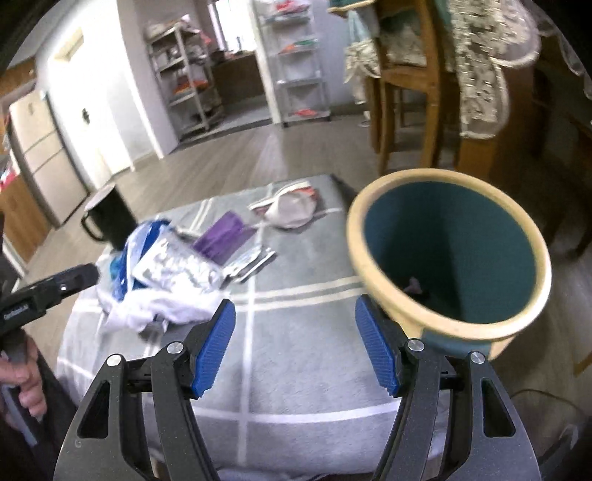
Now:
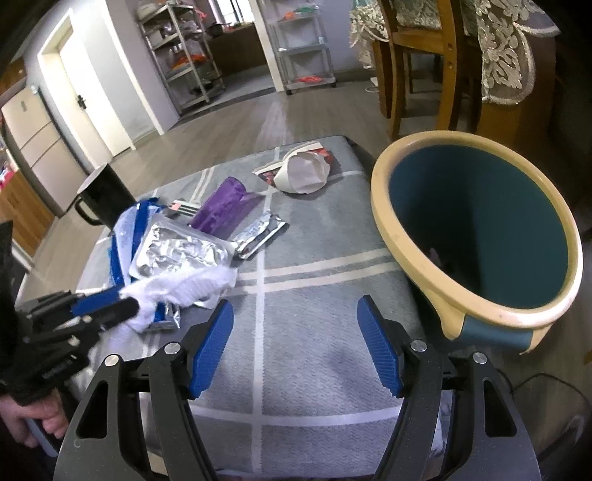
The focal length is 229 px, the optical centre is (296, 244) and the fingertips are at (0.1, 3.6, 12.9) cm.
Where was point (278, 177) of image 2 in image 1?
[269, 212]
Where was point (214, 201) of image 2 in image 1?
[213, 231]
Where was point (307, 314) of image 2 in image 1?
[290, 329]
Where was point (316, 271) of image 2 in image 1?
[298, 294]
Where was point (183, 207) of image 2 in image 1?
[185, 234]
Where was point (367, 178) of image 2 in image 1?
[346, 215]
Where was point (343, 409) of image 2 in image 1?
[318, 409]
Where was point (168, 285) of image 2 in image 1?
[166, 297]
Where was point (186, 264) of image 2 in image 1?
[188, 283]
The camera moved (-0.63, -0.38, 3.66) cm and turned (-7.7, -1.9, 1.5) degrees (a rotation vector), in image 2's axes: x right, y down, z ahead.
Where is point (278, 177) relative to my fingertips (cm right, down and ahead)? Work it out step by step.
Same point in image 1: (269, 212)
Lens distortion: small
Without the rotation = (269, 212) rotated by (7.7, 1.9, -1.5) degrees = (275, 181)
Disparity in y = 181 - 177 = 4 px, too small to triangulate
Estimated depth ≈ 24.0 cm
Right of the camera ≈ -2.1 cm
Down from the camera ≈ -7.3 cm
From the fingertips = (right, down, depth) - fingertips = (-2.1, -7.3, 24.0) - (0.1, 3.6, 12.9) = (-2.2, -10.9, 11.1) cm
Between the fingers? no
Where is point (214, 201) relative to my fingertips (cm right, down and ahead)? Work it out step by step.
Same point in image 1: (213, 231)
Lens distortion: small
Without the rotation = (213, 231) rotated by (7.7, 1.9, -1.5) degrees = (220, 202)
Disparity in x = 220 - 214 = 6 px, too small to triangulate
Estimated depth ≈ 25.2 cm
Right of the camera ≈ -9.7 cm
Down from the camera ≈ -5.1 cm
From the fingertips = (right, down, depth) - fingertips = (-9.7, -5.1, 25.2) - (0.1, 3.6, 12.9) = (-9.8, -8.7, 12.3) cm
Between the fingers? no
